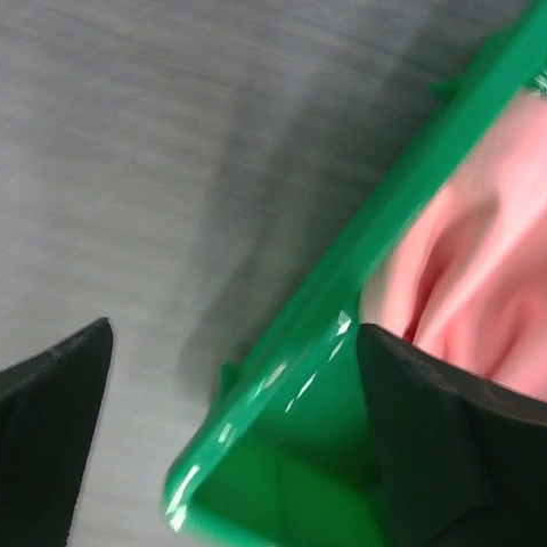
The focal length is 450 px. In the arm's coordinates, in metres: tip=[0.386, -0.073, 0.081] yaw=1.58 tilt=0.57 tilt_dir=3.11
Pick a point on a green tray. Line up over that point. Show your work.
Green tray: at (278, 470)
Where the gripper would land: (235, 275)
Gap right in the image ≈ 0.022 m
Gap up in the image ≈ -0.102 m
Image right, in the arm's axes = (cos(yaw), sin(yaw)) = (cos(1.58), sin(1.58)) = (-0.009, 1.000)
Image up, in the arm's axes = (-sin(yaw), cos(yaw)) = (-1.000, -0.009)
Move = gap right × image right + gap up × image up = 0.022 × (-0.009, 1.000) + (-0.102) × (-1.000, -0.009) = (0.102, 0.023) m
Goal = tip + move = (0.386, -0.073) + (0.102, 0.023) = (0.488, -0.050) m
Distance to move = √(0.102² + 0.023²) = 0.105 m
Lined up before moving (within 0.02 m)? 0.105 ≥ 0.02, so no
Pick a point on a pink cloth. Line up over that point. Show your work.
Pink cloth: at (537, 324)
Where the gripper would land: (235, 275)
Gap right in the image ≈ 0.131 m
Gap up in the image ≈ -0.014 m
Image right, in the arm's axes = (cos(yaw), sin(yaw)) = (cos(1.58), sin(1.58)) = (-0.009, 1.000)
Image up, in the arm's axes = (-sin(yaw), cos(yaw)) = (-1.000, -0.009)
Move = gap right × image right + gap up × image up = 0.131 × (-0.009, 1.000) + (-0.014) × (-1.000, -0.009) = (0.013, 0.131) m
Goal = tip + move = (0.386, -0.073) + (0.013, 0.131) = (0.399, 0.058) m
Distance to move = √(0.013² + 0.131²) = 0.132 m
Lined up before moving (within 0.02 m)? 0.132 ≥ 0.02, so no
